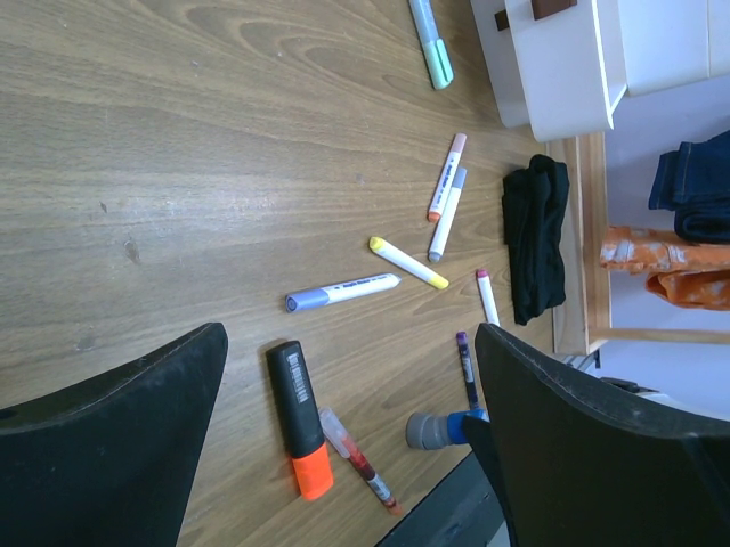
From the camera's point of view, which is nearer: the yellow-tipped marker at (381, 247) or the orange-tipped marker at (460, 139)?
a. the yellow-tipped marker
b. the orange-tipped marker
a.
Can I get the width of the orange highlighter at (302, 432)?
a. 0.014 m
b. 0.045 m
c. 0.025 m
c.
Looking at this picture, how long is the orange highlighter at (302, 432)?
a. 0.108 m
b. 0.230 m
a.
